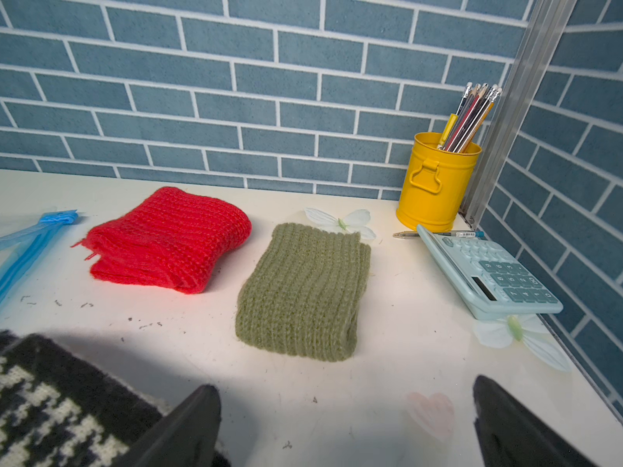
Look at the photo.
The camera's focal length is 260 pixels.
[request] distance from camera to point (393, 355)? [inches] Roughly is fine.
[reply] 9
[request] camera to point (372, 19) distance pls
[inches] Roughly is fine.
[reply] 14
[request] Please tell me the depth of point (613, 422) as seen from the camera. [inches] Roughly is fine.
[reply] 7
